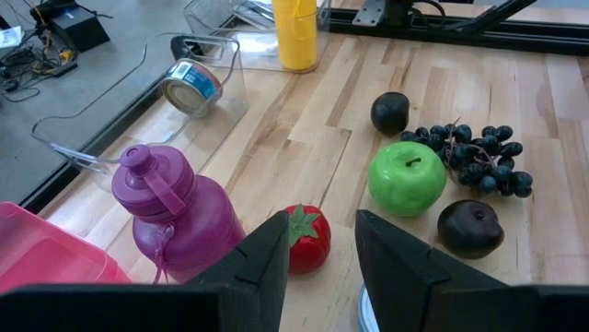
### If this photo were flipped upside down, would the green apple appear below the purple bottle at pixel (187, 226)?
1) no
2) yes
2

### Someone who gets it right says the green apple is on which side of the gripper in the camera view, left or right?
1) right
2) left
1

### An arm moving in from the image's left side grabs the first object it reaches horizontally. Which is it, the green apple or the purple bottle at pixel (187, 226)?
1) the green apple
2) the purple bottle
2

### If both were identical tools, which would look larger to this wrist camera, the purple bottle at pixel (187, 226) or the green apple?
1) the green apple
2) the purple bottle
2

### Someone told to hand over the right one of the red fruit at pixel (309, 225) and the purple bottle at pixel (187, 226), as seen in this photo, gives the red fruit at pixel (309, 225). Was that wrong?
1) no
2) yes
1

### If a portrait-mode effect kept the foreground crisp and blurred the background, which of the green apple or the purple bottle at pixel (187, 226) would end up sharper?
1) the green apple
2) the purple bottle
2

